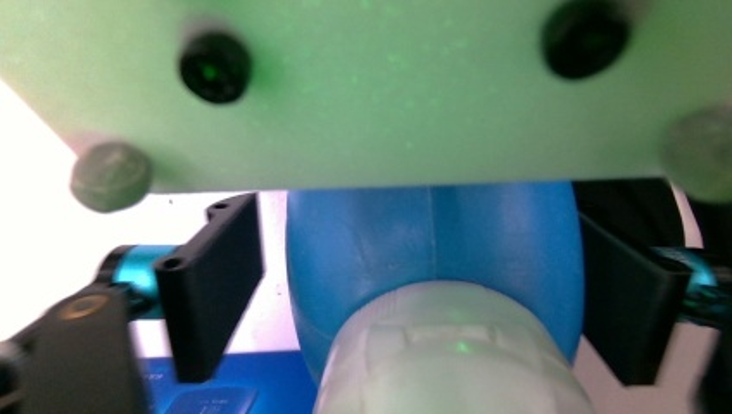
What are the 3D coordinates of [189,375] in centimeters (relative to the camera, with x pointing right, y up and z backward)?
(-3.7, -3.6, -7.9)

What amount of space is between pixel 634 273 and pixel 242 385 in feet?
0.996

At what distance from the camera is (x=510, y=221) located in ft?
0.251

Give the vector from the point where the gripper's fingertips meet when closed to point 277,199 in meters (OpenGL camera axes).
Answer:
(-0.078, 0.012, -0.177)

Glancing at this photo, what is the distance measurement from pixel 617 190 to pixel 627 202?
1.5 cm

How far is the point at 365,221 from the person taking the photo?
0.077 meters

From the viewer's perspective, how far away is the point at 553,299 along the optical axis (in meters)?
0.079

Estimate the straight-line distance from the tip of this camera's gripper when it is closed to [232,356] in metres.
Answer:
0.282

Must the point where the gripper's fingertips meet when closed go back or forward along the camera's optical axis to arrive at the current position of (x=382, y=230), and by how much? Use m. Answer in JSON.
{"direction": "back", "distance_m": 0.037}

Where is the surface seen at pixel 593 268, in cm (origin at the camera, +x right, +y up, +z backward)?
(5.3, -1.5, -8.6)

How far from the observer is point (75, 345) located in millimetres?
55

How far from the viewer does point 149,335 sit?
1.088ft

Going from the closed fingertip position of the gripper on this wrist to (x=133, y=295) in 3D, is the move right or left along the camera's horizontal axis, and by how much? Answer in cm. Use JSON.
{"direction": "left", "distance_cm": 5.6}

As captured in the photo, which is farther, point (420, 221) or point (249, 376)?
point (249, 376)

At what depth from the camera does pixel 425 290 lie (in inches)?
2.89

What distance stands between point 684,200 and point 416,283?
1.268 feet

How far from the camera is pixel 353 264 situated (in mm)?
77

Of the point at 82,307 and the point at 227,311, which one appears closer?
the point at 82,307

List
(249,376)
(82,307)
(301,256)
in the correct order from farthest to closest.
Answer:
(249,376)
(301,256)
(82,307)

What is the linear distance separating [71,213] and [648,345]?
385 millimetres

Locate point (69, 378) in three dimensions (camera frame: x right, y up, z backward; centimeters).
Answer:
(-3.9, -2.3, -4.9)

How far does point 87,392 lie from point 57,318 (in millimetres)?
20

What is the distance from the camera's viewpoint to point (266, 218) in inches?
11.57

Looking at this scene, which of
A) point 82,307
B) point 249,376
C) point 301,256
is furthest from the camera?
point 249,376

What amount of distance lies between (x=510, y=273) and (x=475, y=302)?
0.011 metres

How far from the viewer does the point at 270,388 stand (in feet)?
0.971

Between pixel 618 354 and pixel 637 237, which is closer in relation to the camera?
pixel 618 354
